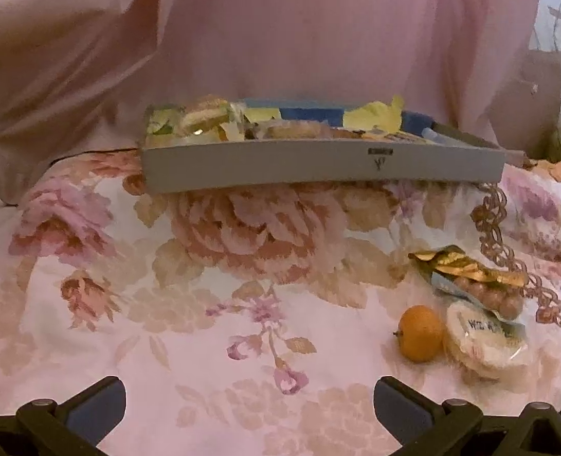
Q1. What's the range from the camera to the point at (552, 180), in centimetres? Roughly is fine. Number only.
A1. 59

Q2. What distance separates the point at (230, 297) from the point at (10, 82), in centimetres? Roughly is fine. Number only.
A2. 35

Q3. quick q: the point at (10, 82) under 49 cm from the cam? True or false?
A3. True.

